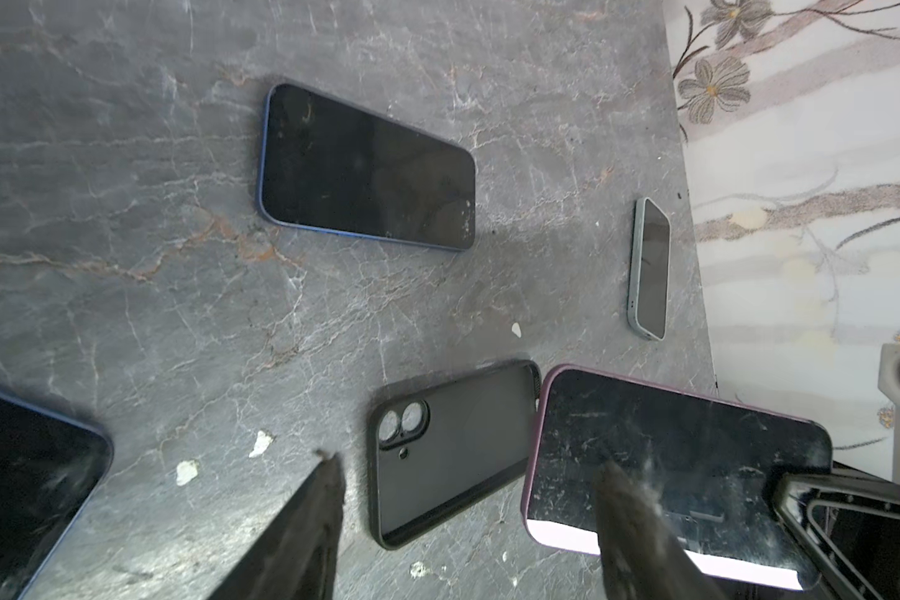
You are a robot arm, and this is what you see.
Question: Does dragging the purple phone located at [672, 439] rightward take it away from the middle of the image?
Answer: yes

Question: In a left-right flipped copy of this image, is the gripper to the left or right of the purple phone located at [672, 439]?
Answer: right

